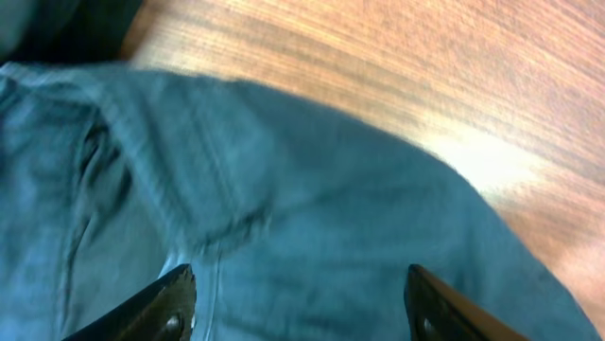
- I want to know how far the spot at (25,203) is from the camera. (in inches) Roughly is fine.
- From the viewpoint of this photo, the spot at (25,203) is 6 inches away.
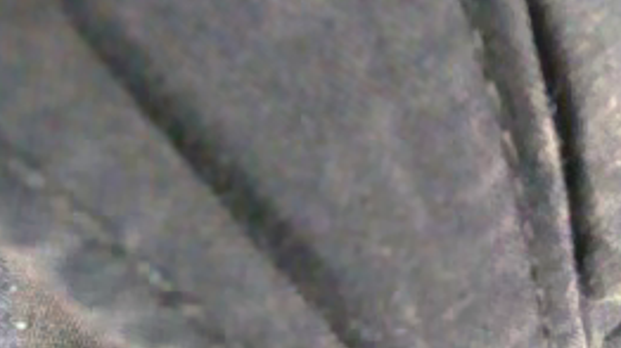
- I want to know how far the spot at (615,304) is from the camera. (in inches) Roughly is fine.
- From the viewpoint of this photo, the spot at (615,304) is 4 inches away.
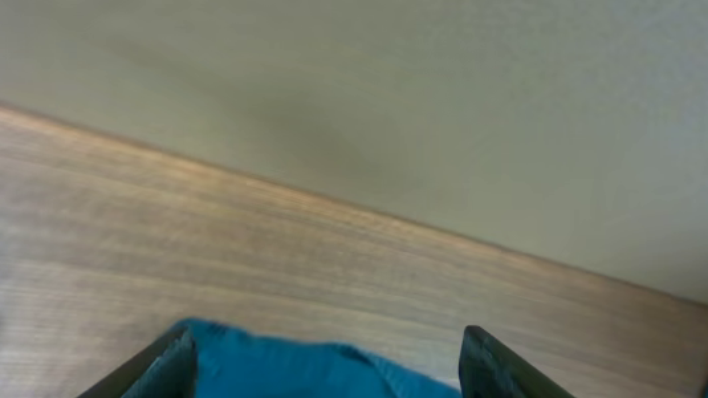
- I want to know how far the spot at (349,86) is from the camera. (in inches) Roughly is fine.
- From the viewpoint of this photo, the spot at (349,86) is 10 inches away.
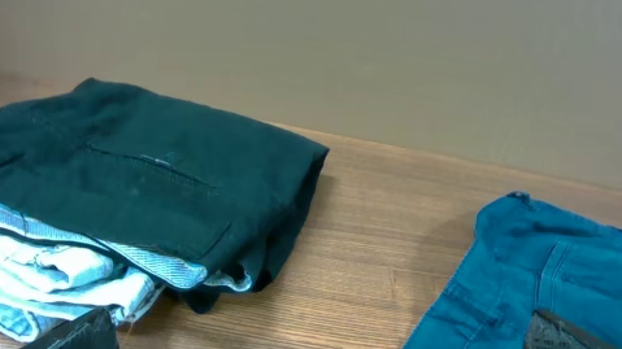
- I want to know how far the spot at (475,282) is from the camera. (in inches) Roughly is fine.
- From the viewpoint of this photo, the spot at (475,282) is 14 inches away.
